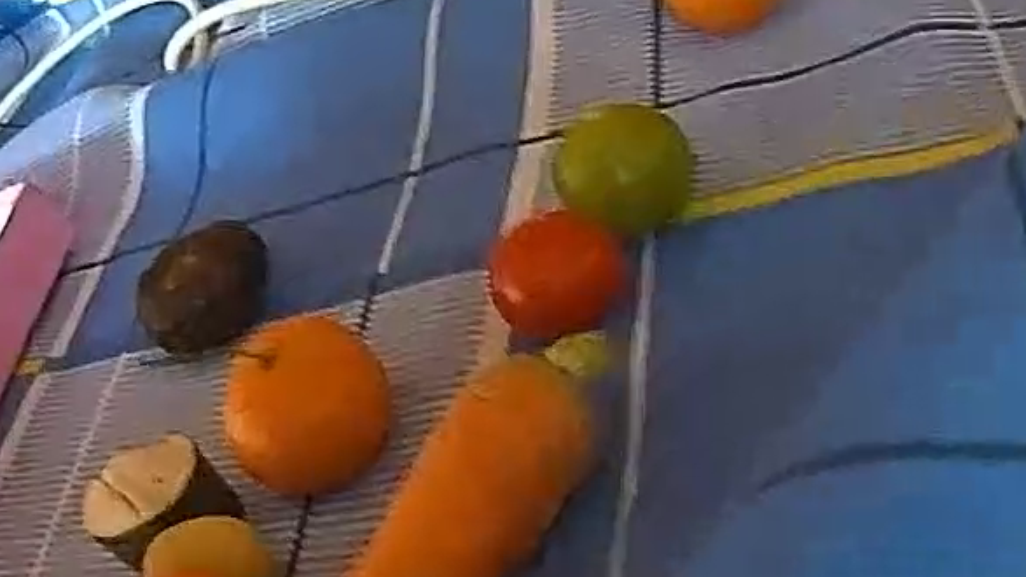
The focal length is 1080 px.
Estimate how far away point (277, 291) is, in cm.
29.6
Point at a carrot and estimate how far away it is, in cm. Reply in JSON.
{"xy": [507, 451], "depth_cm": 19.6}
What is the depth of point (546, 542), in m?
0.21
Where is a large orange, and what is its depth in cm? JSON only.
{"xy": [305, 404], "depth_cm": 22.3}
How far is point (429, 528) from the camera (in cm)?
19.2
